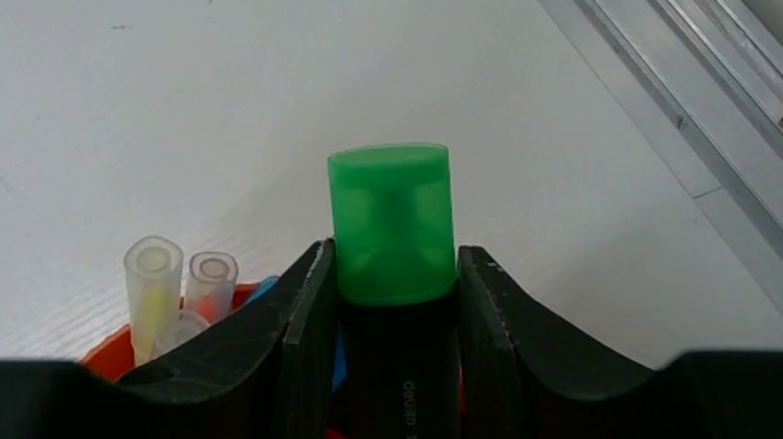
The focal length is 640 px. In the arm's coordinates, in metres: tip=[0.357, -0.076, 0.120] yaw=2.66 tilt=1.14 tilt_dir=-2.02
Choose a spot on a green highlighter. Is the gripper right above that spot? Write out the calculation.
Green highlighter: pixel (389, 202)
Where the gripper would land: (396, 259)
Error right in the image ≈ 0.001 m
Error up in the image ≈ 0.007 m
Image right, in the arm's axes = (cos(yaw), sin(yaw)) = (cos(2.66), sin(2.66)) = (-0.886, 0.463)
Image up, in the arm's axes = (-sin(yaw), cos(yaw)) = (-0.463, -0.886)
Move = error right × image right + error up × image up = 0.001 × (-0.886, 0.463) + 0.007 × (-0.463, -0.886) = (-0.004, -0.006) m
Target = tip + move = (0.357, -0.076) + (-0.004, -0.006) = (0.353, -0.082) m
Length of the move = √((-0.004)² + (-0.006)²) = 0.007 m
Lined up (within 0.02 m)? 0.007 < 0.02, so yes
